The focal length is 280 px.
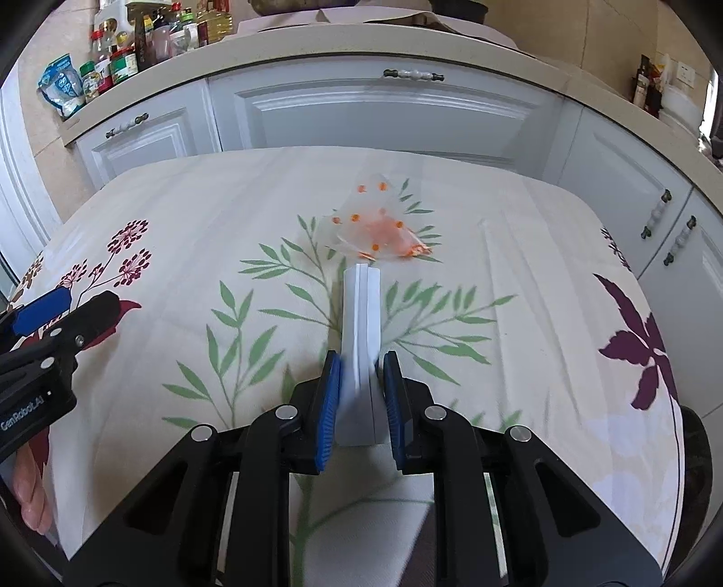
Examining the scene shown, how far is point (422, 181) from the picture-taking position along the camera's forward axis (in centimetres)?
25.0

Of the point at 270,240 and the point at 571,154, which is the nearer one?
the point at 270,240

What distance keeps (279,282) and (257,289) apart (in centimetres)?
1.4

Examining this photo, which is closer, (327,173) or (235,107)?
(327,173)

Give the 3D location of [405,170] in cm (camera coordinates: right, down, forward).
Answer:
(4.3, -12.3, 26.4)

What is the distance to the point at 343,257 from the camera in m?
0.179

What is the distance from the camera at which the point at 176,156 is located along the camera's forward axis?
0.439 metres

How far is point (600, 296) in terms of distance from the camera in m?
0.160

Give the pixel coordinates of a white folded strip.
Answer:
[360,316]

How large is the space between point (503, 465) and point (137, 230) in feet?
1.079

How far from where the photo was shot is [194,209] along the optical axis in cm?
22.4

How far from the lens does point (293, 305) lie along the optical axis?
0.154 m

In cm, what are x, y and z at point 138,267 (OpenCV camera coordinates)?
(-18.7, -2.0, 17.5)

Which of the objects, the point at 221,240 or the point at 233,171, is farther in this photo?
the point at 233,171

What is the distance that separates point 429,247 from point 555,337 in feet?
0.341

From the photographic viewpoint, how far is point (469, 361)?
0.132m

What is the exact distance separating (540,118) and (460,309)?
66.7cm

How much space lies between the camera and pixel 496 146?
1.810 ft
